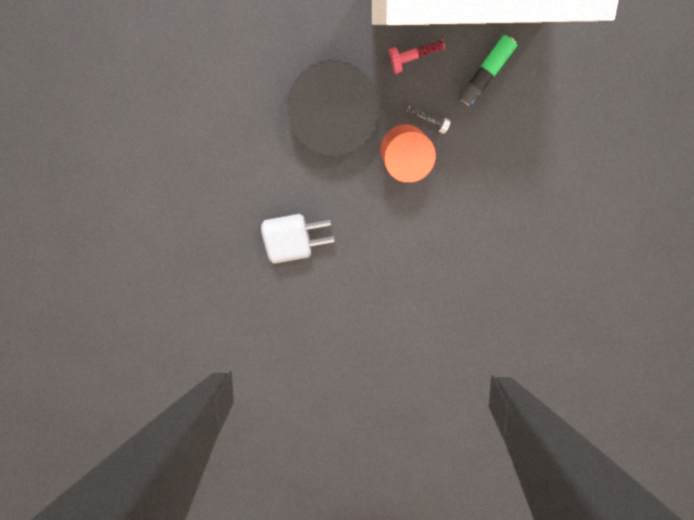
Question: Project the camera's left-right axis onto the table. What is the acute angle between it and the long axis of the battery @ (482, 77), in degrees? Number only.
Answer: 56

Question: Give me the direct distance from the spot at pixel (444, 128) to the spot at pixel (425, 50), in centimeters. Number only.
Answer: 4.9

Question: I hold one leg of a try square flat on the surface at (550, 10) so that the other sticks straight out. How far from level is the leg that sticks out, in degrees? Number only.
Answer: 90

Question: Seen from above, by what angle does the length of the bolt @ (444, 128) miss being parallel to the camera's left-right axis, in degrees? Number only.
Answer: 25

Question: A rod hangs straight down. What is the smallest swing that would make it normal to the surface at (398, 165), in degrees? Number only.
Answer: 0

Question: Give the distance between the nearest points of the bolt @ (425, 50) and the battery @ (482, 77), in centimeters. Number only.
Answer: 2.6

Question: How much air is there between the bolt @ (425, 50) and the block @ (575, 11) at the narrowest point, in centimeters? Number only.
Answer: 0.9

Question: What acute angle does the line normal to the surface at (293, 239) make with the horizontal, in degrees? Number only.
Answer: 90

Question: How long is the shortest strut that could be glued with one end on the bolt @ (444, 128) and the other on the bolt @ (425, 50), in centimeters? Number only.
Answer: 2.1

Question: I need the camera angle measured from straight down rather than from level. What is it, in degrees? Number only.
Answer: 26

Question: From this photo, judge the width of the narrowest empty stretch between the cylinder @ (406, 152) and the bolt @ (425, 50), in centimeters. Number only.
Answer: 3.3

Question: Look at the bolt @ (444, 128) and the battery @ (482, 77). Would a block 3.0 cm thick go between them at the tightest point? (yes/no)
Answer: No.

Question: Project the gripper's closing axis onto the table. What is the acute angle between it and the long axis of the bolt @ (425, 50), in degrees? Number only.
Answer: 17

